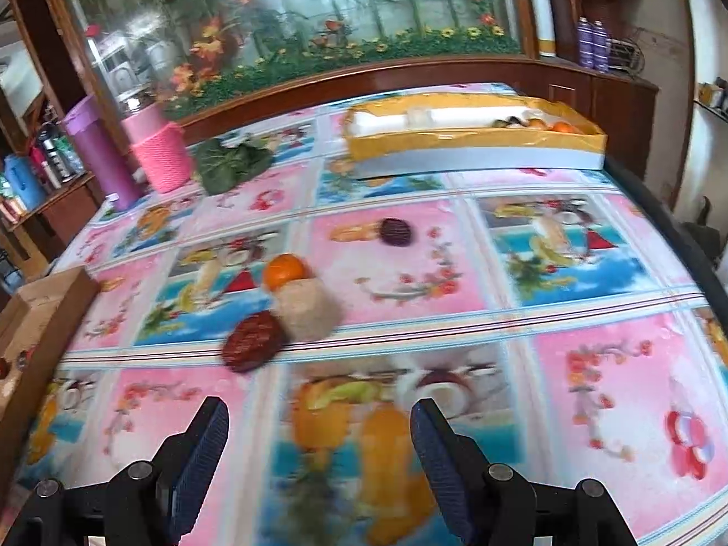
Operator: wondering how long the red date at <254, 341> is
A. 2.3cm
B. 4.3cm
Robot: B
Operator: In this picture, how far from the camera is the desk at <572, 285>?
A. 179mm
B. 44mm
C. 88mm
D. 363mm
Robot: A
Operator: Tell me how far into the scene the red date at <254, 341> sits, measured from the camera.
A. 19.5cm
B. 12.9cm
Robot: A
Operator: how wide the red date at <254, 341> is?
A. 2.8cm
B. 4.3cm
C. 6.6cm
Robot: A
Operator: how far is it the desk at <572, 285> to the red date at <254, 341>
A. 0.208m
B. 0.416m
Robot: A
